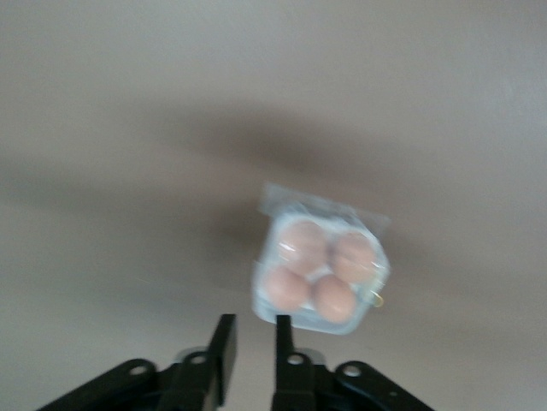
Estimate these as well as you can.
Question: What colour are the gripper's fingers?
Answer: The gripper's fingers are black.

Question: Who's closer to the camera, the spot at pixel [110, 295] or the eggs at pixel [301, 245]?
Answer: eggs at pixel [301, 245]

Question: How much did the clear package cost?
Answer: Can't tell from the photo.

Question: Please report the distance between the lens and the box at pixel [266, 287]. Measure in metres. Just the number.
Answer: 0.305

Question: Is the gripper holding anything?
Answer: No, the gripper's jaws are open and don't appear to be holding anything.

